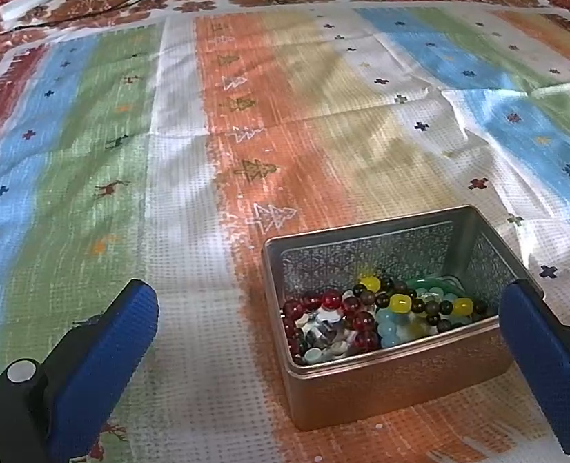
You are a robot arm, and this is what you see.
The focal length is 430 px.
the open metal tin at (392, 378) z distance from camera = 7.7 inches
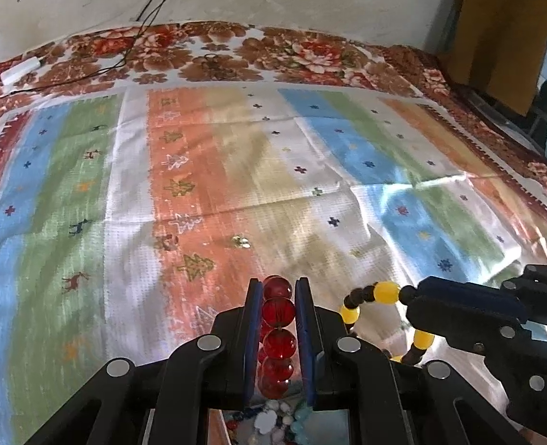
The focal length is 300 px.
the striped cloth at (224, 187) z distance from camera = 16.1 inches
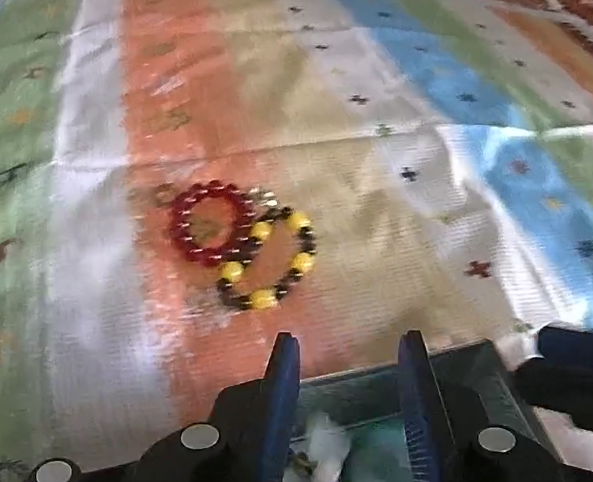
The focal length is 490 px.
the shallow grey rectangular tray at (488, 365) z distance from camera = 8.9 inches
